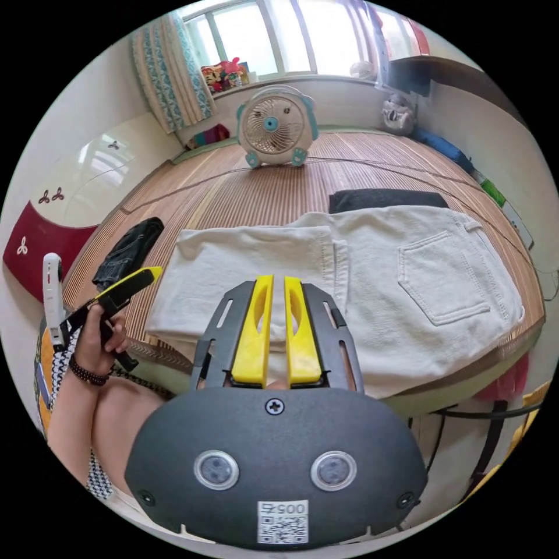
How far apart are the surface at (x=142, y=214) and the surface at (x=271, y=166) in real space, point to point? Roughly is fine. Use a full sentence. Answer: The segment joining the surface at (x=142, y=214) and the surface at (x=271, y=166) has a length of 67cm.
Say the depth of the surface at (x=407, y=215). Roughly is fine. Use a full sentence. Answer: From the viewpoint of this photo, the surface at (x=407, y=215) is 22cm away.
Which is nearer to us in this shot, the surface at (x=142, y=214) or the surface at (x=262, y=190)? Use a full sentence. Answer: Depth-wise, of the surface at (x=142, y=214) and the surface at (x=262, y=190), the nearer is the surface at (x=262, y=190).
